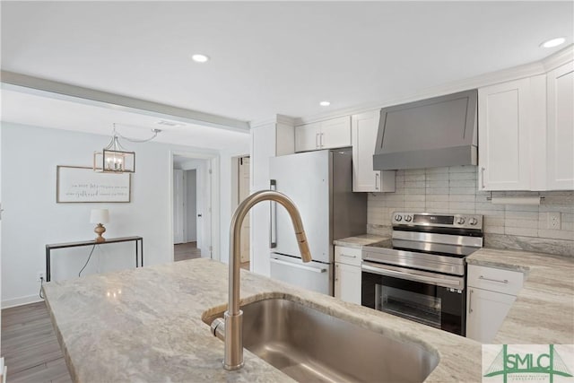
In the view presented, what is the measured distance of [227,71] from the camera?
2209mm

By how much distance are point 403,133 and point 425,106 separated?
0.28 meters

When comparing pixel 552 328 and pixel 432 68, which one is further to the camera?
pixel 432 68

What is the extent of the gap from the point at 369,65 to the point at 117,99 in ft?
6.92

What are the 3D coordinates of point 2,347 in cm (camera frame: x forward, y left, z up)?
(275, 251, -138)

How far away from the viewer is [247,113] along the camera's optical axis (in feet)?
11.0

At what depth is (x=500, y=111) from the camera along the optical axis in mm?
2256

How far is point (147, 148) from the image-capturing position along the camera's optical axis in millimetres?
4855

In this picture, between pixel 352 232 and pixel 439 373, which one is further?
pixel 352 232

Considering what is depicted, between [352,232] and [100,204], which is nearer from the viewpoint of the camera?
[352,232]

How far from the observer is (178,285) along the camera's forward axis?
1.54m

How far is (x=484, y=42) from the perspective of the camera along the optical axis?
5.88 ft

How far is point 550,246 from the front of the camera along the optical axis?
7.46 ft

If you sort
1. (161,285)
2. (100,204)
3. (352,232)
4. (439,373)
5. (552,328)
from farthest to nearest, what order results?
(100,204) > (352,232) > (161,285) > (552,328) > (439,373)

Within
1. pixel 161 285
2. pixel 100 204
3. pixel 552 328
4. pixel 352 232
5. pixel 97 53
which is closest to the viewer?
pixel 552 328

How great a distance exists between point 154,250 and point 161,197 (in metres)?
0.85

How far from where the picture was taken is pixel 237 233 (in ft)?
2.54

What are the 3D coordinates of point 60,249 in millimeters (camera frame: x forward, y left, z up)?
(4070, 2959, -762)

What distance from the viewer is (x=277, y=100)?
289 cm

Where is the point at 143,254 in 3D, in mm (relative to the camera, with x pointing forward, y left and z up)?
(4812, 2210, -970)

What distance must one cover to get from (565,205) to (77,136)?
17.3 ft

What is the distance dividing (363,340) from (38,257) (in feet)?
14.4

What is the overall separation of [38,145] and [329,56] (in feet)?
12.7
